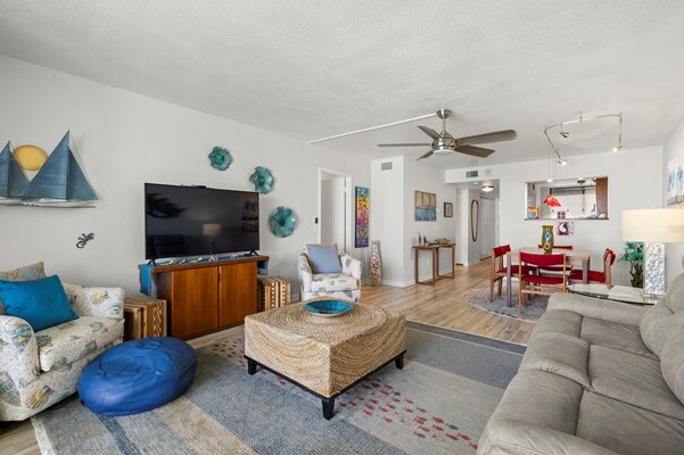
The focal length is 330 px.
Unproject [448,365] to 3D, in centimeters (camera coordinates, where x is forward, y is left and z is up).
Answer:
(272, -90, -116)

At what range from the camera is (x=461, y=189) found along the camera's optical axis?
8834 mm

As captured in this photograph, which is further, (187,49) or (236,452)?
(187,49)

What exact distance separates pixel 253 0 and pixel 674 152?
215 inches

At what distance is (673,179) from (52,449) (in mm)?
6566

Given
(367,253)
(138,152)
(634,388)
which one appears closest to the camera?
(634,388)

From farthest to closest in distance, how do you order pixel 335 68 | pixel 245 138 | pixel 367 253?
1. pixel 367 253
2. pixel 245 138
3. pixel 335 68

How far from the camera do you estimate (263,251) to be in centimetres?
456

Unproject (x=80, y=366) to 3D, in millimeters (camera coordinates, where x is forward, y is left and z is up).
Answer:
(2220, 1766, -941)

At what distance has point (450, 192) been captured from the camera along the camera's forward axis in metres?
7.90

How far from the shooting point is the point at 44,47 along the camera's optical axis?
2.47 meters

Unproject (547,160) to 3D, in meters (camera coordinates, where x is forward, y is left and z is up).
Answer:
(6.23, -3.95, 1.27)

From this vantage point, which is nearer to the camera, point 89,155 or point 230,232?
point 89,155

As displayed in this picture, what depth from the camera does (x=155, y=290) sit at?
131 inches

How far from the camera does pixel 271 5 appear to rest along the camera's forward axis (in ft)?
6.34

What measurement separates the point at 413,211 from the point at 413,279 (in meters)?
1.33

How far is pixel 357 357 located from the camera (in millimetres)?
2183

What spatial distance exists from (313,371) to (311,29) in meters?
2.22

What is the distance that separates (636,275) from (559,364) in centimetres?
453

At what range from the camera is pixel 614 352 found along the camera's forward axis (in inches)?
71.8

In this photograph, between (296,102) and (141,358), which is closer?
(141,358)

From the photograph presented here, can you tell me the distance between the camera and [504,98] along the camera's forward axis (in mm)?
3259

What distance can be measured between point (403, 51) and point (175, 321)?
313cm
